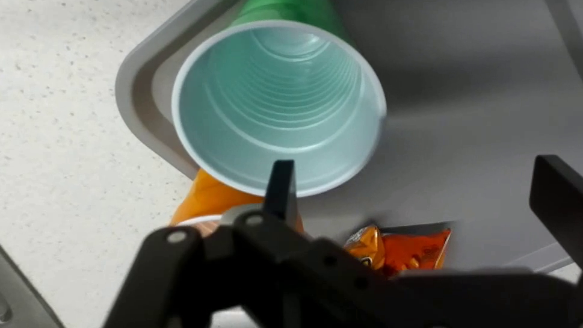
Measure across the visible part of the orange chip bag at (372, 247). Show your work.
Physical span ≈ 3.3 cm
Edge pixels: (355, 233), (384, 256)
Span in pixels = √((384 − 355)² + (256 − 233)²) = 37 px
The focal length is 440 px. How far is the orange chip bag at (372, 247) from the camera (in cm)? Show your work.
Distance from the camera = focal length × physical span / span in pixels = 440 × 3.3 / 37 = 39.2 cm
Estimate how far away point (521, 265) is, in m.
0.449
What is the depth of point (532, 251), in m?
0.443
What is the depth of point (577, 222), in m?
0.130
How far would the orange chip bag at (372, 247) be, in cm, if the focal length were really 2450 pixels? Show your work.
Distance from the camera = focal length × physical span / span in pixels = 2450 × 3.3 / 37 = 218.5 cm
